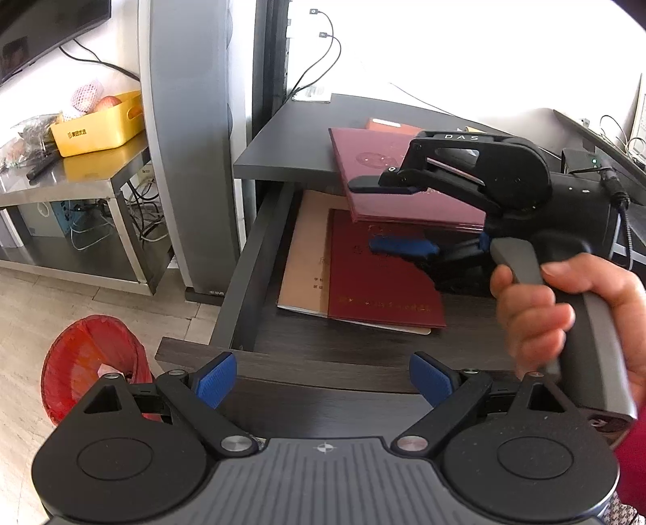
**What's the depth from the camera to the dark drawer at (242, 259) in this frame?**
roughly 279 mm

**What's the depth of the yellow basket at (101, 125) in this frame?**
roughly 503 mm

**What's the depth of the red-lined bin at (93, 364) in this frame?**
roughly 536 mm

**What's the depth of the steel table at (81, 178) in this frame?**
roughly 468 mm

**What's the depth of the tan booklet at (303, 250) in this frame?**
roughly 396 mm

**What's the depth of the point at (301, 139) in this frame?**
roughly 366 mm

